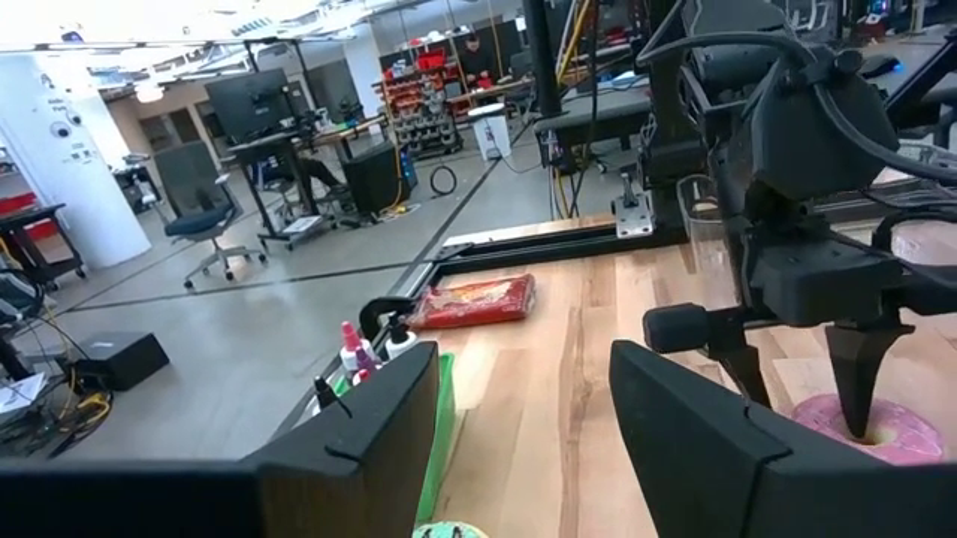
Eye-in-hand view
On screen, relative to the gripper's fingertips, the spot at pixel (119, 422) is lower.
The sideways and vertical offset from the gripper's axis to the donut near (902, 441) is 24.4 centimeters right and 14.0 centimeters down.
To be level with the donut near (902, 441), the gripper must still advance 14.3 centimeters.
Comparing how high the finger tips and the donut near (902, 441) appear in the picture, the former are higher.
